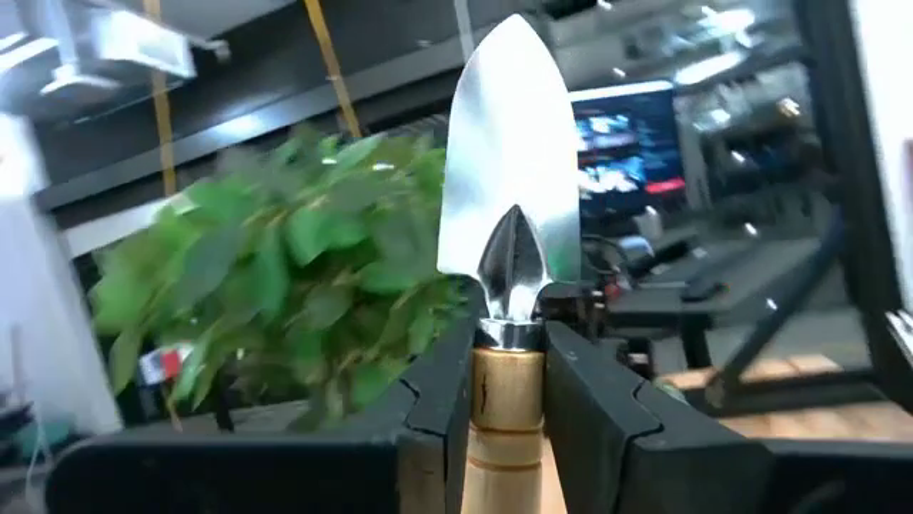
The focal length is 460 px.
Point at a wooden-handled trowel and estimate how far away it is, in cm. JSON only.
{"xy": [508, 243], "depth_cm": 10.6}
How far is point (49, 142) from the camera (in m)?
3.917
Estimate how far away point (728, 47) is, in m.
2.952
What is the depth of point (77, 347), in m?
4.111
